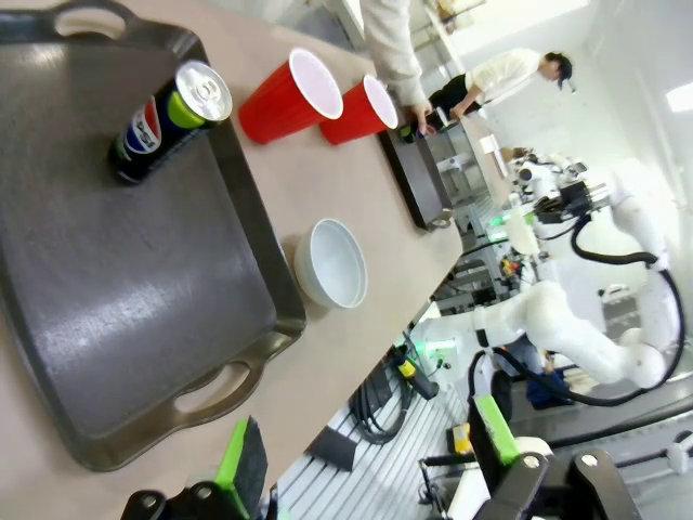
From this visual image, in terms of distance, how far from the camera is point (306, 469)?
60.4 cm

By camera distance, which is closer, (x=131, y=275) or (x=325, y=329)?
(x=131, y=275)

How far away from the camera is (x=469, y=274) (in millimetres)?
2471

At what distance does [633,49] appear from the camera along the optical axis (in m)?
2.84

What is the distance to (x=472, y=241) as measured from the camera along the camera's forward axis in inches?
92.19

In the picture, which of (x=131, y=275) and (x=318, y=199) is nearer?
(x=131, y=275)

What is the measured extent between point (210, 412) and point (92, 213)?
0.19 meters

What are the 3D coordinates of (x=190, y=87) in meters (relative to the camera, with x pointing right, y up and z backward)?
(-0.105, 0.128, -0.244)

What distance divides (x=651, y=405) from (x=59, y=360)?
4177 mm

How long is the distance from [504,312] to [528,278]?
1.88m

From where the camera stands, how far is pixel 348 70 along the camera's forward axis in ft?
2.58

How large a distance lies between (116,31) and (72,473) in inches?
16.31

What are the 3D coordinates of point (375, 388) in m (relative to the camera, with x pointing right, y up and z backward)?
(0.077, -0.250, -0.793)

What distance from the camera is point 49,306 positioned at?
22.8cm

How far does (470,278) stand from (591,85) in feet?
10.81

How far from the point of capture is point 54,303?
0.765ft

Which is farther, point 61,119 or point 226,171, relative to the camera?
point 226,171

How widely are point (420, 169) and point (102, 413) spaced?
2.743 feet

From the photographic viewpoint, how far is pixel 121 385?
0.27 m

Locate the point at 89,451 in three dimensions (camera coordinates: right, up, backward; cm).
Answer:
(-17.9, -13.1, -22.1)

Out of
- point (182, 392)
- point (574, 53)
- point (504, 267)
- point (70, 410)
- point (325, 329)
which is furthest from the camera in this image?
point (574, 53)

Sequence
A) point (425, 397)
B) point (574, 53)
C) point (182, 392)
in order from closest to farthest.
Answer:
point (182, 392), point (425, 397), point (574, 53)

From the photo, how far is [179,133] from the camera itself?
0.26 metres
